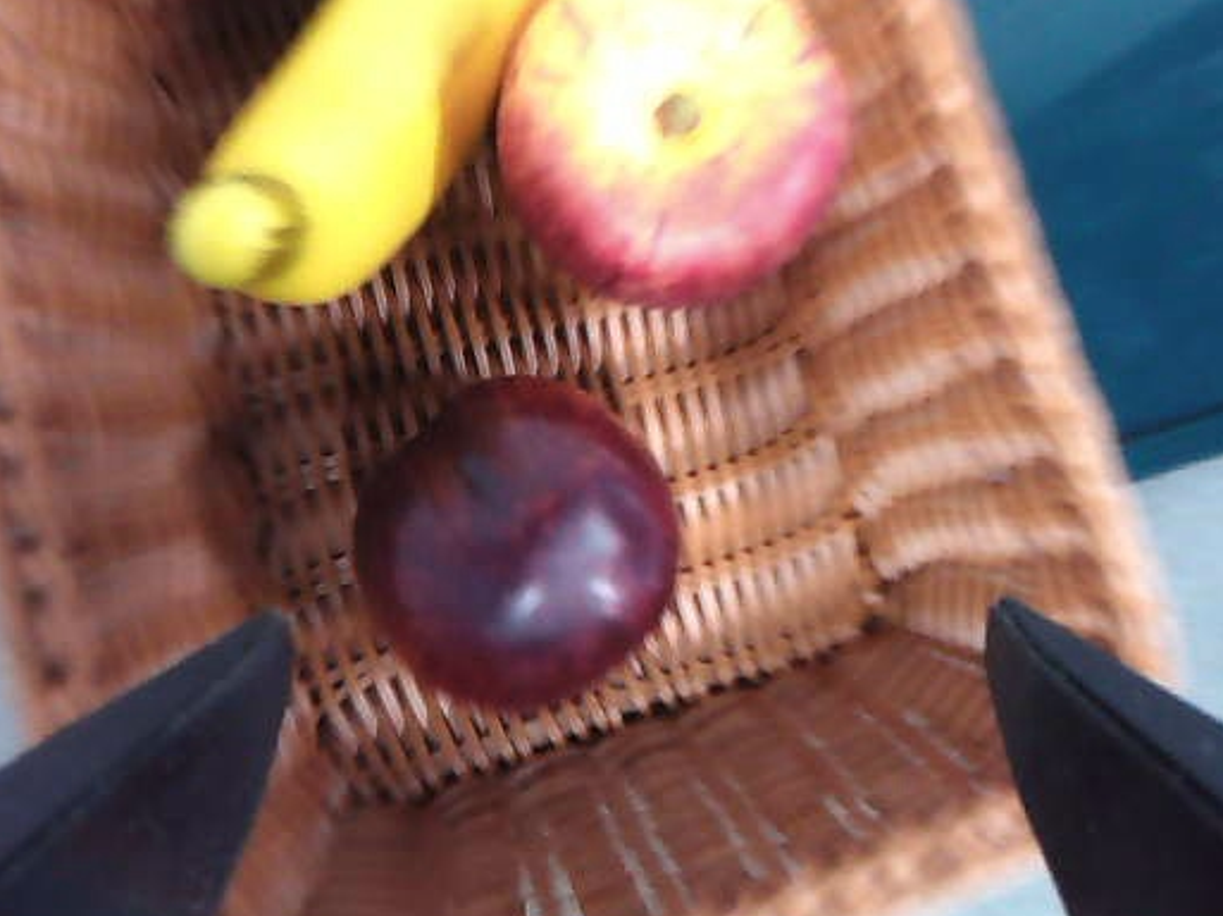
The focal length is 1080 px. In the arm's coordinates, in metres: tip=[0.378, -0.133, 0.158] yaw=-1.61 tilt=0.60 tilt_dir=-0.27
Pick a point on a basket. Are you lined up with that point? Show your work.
Basket: pixel (79, 280)
Going straight down, the gripper lands at: (593, 634)
Gap right in the image ≈ -0.093 m
Gap up in the image ≈ 0.064 m
Image right, in the arm's axes = (cos(yaw), sin(yaw)) = (cos(-1.61), sin(-1.61)) = (-0.039, -0.999)
Image up, in the arm's axes = (-sin(yaw), cos(yaw)) = (0.999, -0.039)
Move = gap right × image right + gap up × image up = -0.093 × (-0.039, -0.999) + 0.064 × (0.999, -0.039) = (0.068, 0.090) m
New position = tip + move = (0.378, -0.133) + (0.068, 0.090) = (0.446, -0.043) m
Length of the move = √(0.068² + 0.090²) = 0.113 m
Lined up (within 0.02 m)? 0.113 ≥ 0.02, so no
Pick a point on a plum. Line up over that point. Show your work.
Plum: pixel (518, 545)
Going straight down, the gripper lands at: (593, 634)
Gap right in the image ≈ -0.013 m
Gap up in the image ≈ 0.015 m
Image right, in the arm's axes = (cos(yaw), sin(yaw)) = (cos(-1.61), sin(-1.61)) = (-0.039, -0.999)
Image up, in the arm's axes = (-sin(yaw), cos(yaw)) = (0.999, -0.039)
Move = gap right × image right + gap up × image up = -0.013 × (-0.039, -0.999) + 0.015 × (0.999, -0.039) = (0.015, 0.012) m
New position = tip + move = (0.378, -0.133) + (0.015, 0.012) = (0.393, -0.121) m
Length of the move = √(0.015² + 0.012²) = 0.019 m
Lined up already (within 0.02 m)? 0.019 < 0.02, so yes
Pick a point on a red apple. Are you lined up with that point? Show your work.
Red apple: pixel (673, 120)
Going straight down, the gripper lands at: (593, 634)
Gap right in the image ≈ 0.013 m
Gap up in the image ≈ 0.091 m
Image right, in the arm's axes = (cos(yaw), sin(yaw)) = (cos(-1.61), sin(-1.61)) = (-0.039, -0.999)
Image up, in the arm's axes = (-sin(yaw), cos(yaw)) = (0.999, -0.039)
Move = gap right × image right + gap up × image up = 0.013 × (-0.039, -0.999) + 0.091 × (0.999, -0.039) = (0.090, -0.017) m
New position = tip + move = (0.378, -0.133) + (0.090, -0.017) = (0.468, -0.150) m
Length of the move = √(0.090² + (-0.017)²) = 0.092 m
Lined up (within 0.02 m)? 0.092 ≥ 0.02, so no
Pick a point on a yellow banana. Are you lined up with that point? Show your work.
Yellow banana: pixel (413, 41)
Going straight down, the gripper lands at: (593, 634)
Gap right in the image ≈ -0.033 m
Gap up in the image ≈ 0.110 m
Image right, in the arm's axes = (cos(yaw), sin(yaw)) = (cos(-1.61), sin(-1.61)) = (-0.039, -0.999)
Image up, in the arm's axes = (-sin(yaw), cos(yaw)) = (0.999, -0.039)
Move = gap right × image right + gap up × image up = -0.033 × (-0.039, -0.999) + 0.110 × (0.999, -0.039) = (0.111, 0.029) m
New position = tip + move = (0.378, -0.133) + (0.111, 0.029) = (0.489, -0.104) m
Length of the move = √(0.111² + 0.029²) = 0.115 m
Lined up (within 0.02 m)? 0.115 ≥ 0.02, so no
